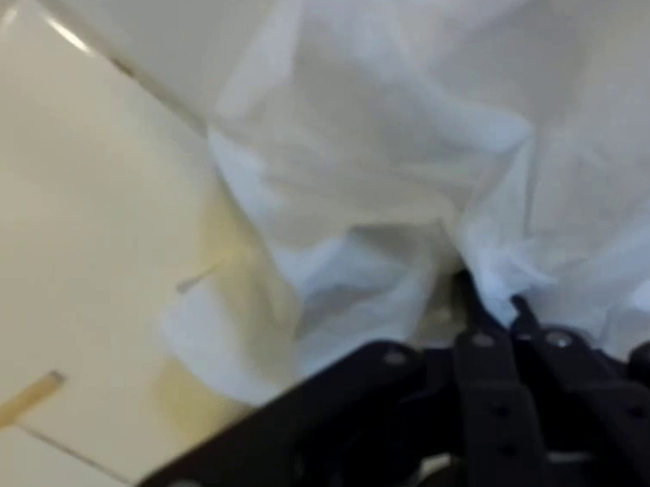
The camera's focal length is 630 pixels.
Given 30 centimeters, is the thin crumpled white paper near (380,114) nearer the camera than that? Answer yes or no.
yes

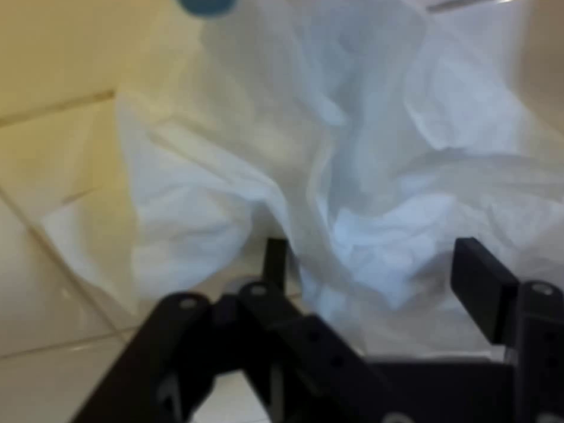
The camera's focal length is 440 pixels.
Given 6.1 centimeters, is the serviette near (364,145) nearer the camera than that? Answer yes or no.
no

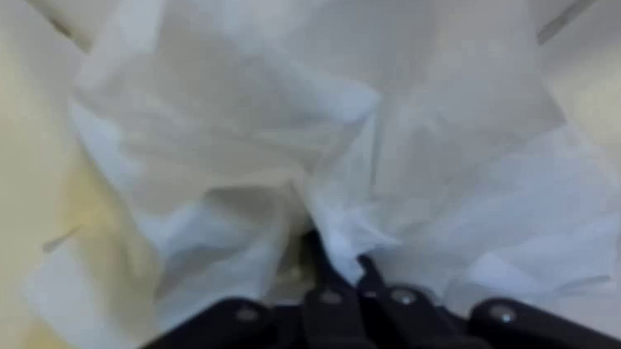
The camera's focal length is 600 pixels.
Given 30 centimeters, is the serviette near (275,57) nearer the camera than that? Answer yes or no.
yes

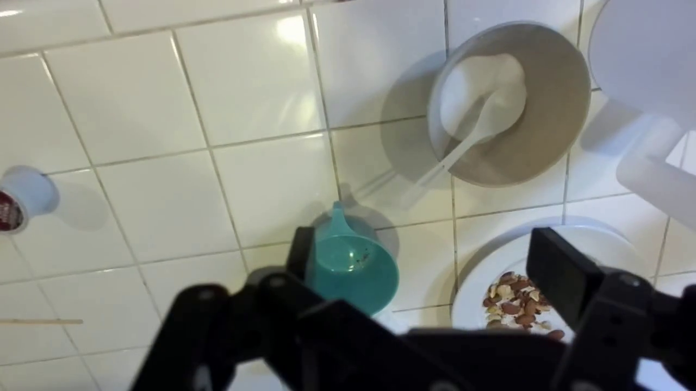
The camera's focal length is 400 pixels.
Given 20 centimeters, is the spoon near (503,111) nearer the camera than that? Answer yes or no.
no

